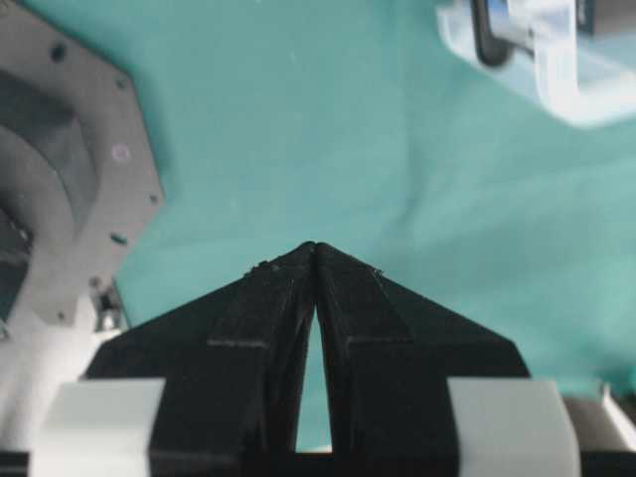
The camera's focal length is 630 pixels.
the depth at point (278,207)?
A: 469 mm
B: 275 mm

A: 469 mm

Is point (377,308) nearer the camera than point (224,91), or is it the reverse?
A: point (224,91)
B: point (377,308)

B: point (377,308)

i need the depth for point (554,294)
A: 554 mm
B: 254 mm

A: 554 mm

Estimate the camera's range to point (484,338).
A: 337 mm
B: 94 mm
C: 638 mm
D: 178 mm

B: 94 mm

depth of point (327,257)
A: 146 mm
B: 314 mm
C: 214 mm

A: 146 mm

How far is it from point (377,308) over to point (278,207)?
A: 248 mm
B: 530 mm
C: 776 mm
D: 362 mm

D: 362 mm

